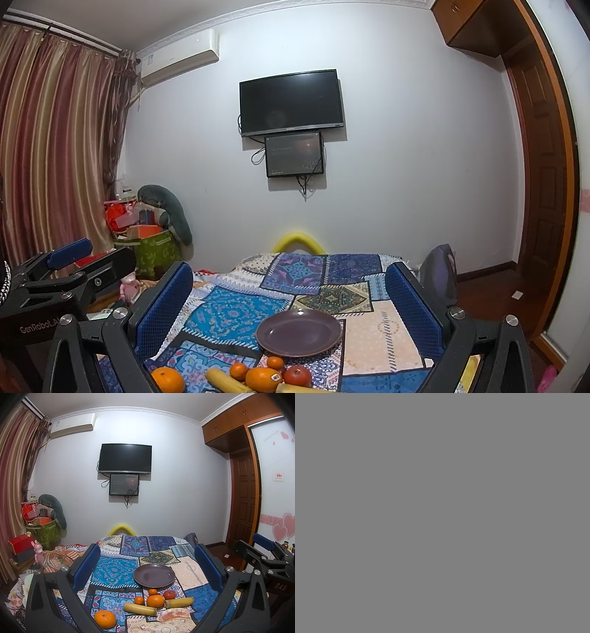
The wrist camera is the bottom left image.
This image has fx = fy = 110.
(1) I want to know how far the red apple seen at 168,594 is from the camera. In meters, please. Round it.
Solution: The camera is 0.33 meters from the red apple seen at 168,594.
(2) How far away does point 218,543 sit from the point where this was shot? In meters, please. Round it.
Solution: About 2.04 meters.
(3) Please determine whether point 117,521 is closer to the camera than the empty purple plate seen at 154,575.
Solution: no
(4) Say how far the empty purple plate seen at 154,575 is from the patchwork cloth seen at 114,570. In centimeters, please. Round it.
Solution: About 20 centimeters, straight-line.
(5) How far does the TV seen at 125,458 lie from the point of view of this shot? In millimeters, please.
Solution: 1406 millimeters, roughly.
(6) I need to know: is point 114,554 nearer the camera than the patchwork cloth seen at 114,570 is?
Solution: no
